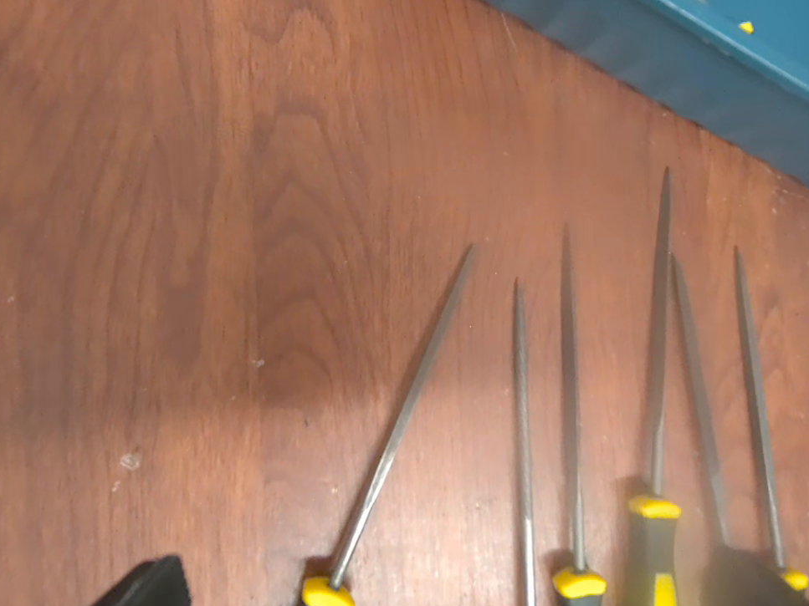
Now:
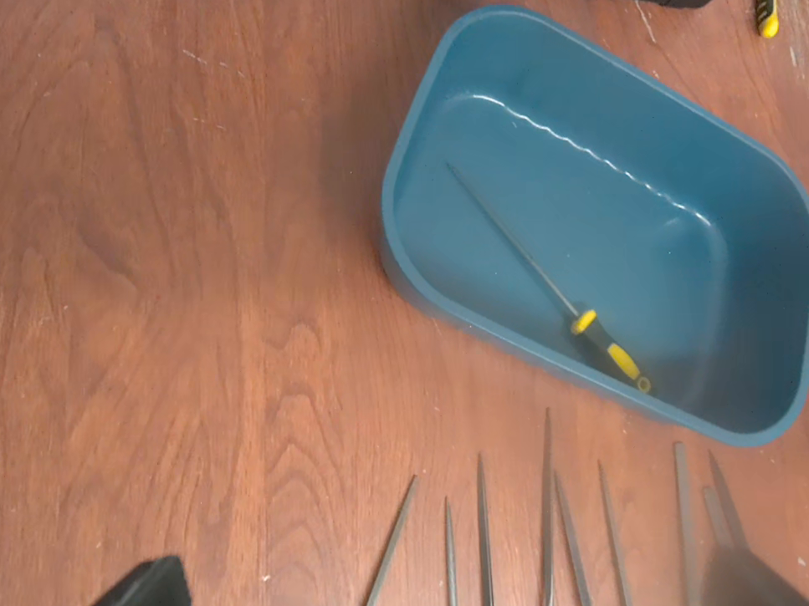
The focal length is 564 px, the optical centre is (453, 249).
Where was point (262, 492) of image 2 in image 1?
[250, 247]
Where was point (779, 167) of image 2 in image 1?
out of view
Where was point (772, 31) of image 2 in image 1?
out of view
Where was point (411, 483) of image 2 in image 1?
[467, 253]
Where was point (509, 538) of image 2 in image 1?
[605, 339]
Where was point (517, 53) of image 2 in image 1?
out of view
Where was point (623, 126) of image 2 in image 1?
out of view
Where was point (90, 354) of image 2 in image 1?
out of view
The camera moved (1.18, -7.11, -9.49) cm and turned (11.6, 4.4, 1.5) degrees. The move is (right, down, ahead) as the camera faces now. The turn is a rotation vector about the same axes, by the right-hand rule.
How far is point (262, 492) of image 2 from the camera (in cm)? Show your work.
In image 1: (250, 247)
Lens distortion: small, but non-square pixels can throw off triangulation
Depth: about 26.8 cm
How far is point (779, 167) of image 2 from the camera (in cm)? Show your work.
In image 1: out of view, so can't triangulate
Depth: about 32.5 cm
